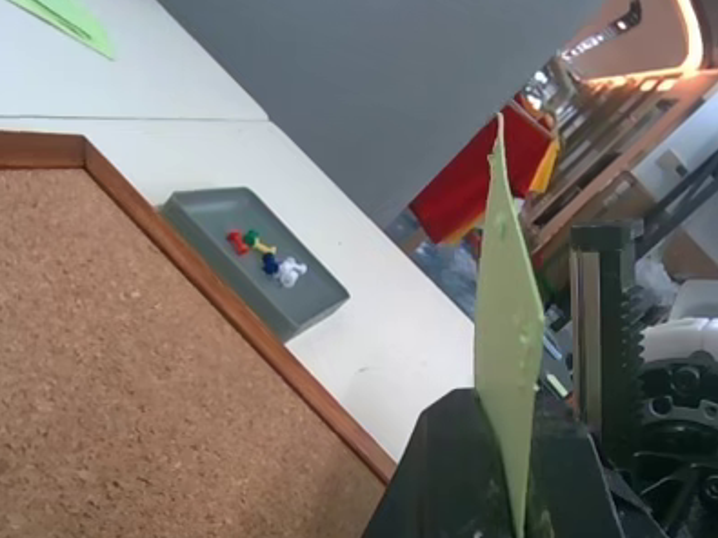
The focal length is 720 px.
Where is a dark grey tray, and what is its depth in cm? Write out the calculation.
Location: (202, 217)
Opposite edges: (195, 191), (317, 319)
Apparent size = √((317 − 195)² + (319 − 191)²) = 177 px
Physical size ≈ 9.2 cm
Distance = focal length × physical size / apparent size = 720 × 9.2 / 177 = 37.4 cm
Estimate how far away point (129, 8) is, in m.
0.546
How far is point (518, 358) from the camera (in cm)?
7.3
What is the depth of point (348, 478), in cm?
28.4
